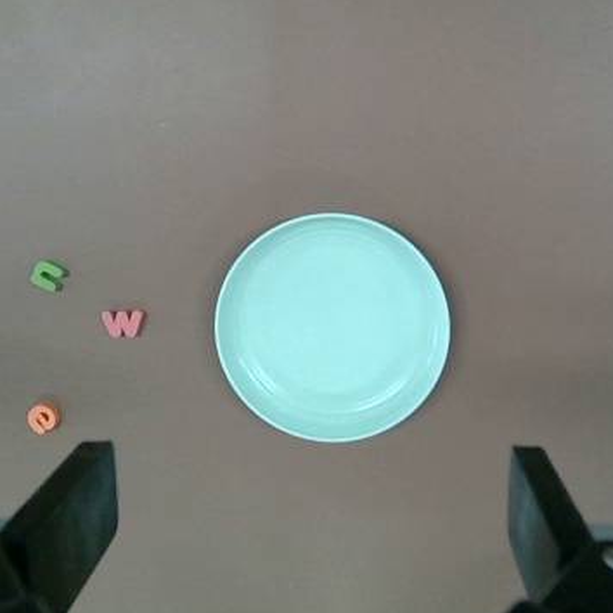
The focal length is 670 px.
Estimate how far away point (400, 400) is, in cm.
57.6
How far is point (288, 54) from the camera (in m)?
0.561
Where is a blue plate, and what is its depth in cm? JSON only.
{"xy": [333, 317], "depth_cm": 58.1}
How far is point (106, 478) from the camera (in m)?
0.144
